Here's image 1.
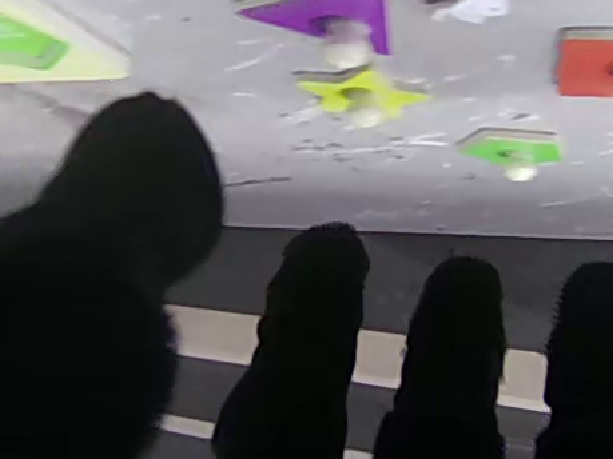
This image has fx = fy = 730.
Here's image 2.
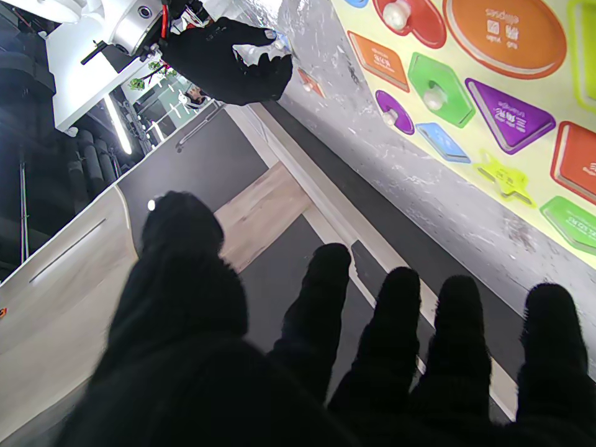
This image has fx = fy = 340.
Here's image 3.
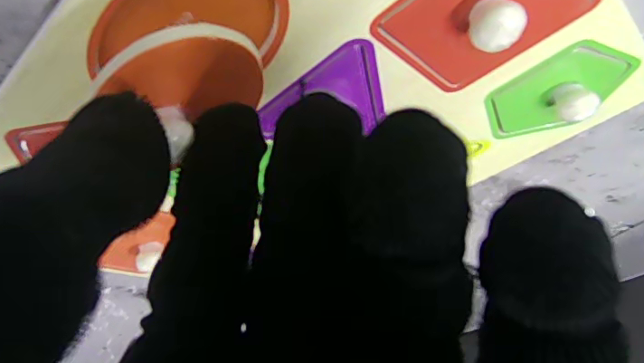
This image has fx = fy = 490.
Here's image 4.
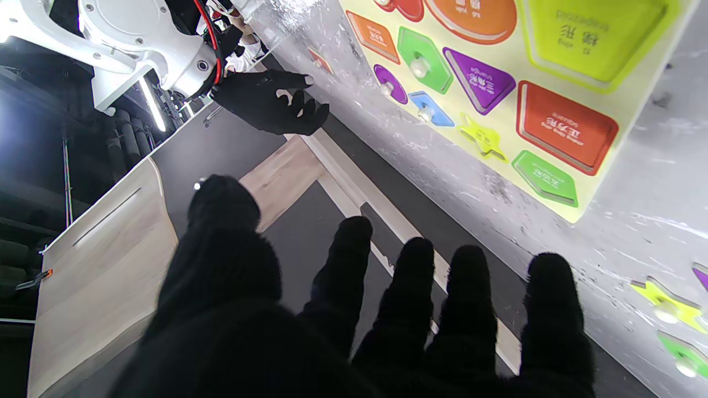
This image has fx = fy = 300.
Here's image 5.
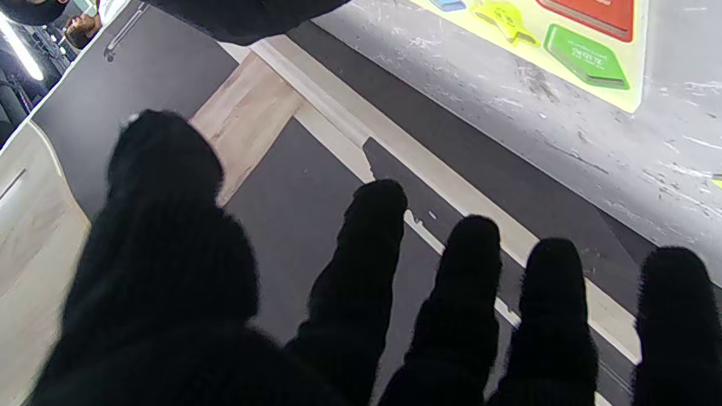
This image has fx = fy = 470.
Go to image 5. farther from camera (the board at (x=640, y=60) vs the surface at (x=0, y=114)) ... surface at (x=0, y=114)
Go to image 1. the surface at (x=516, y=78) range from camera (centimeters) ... 22.3
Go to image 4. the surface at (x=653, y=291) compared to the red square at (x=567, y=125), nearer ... red square at (x=567, y=125)
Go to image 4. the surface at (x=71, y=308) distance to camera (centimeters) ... 85.4
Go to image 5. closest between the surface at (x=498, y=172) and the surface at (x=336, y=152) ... surface at (x=498, y=172)
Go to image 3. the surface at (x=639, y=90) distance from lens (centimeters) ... 19.3
